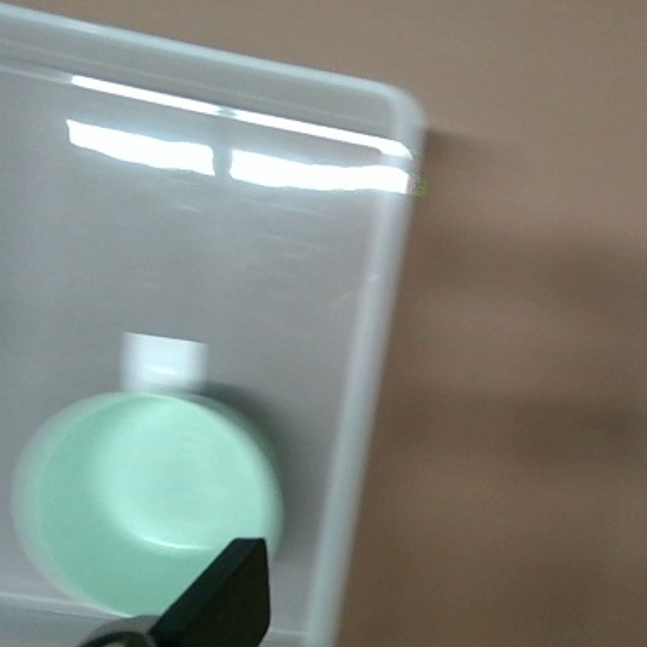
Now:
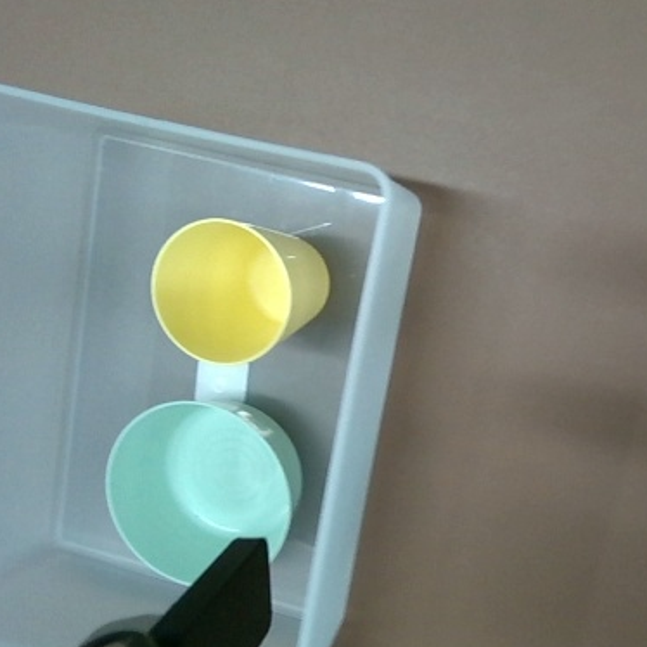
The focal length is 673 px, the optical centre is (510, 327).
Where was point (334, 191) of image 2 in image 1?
[311, 127]
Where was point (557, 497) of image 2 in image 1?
[574, 475]
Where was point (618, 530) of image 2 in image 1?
[640, 505]
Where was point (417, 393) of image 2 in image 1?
[411, 368]
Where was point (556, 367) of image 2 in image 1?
[570, 330]
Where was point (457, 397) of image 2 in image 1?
[458, 370]
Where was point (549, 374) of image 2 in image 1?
[563, 338]
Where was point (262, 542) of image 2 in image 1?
on the gripper
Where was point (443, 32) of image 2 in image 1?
out of view
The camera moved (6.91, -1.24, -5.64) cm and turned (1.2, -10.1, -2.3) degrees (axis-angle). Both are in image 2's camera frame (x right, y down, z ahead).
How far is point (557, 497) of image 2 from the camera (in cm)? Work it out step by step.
Same point in image 1: (574, 475)
Lens distortion: small
Corrected for the turn = (574, 475) rotated by (-1.2, 10.1, 2.3) degrees = (691, 500)
Disparity in x = 691 - 557 = 134 px
Pixels from centre = 691 - 510 = 181 px
Depth = (focal length · move right - pixels from centre · move ahead) / disparity = (673 · 6.91 - 181 · (-5.64)) / 134 = (4650.43 - (-1020.84)) / 134 = 5671.27 / 134 = 42.3 cm
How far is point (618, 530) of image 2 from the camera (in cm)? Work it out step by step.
Same point in image 1: (640, 505)
Lens distortion: small
Corrected for the turn = (640, 505) rotated by (-1.2, 10.1, 2.3) degrees = (762, 538)
Disparity in x = 762 - 618 = 144 px
Pixels from centre = 762 - 510 = 252 px
Depth = (focal length · move right - pixels from centre · move ahead) / disparity = (673 · 6.91 - 252 · (-5.64)) / 144 = (4650.43 - (-1421.28)) / 144 = 6071.71 / 144 = 42.2 cm
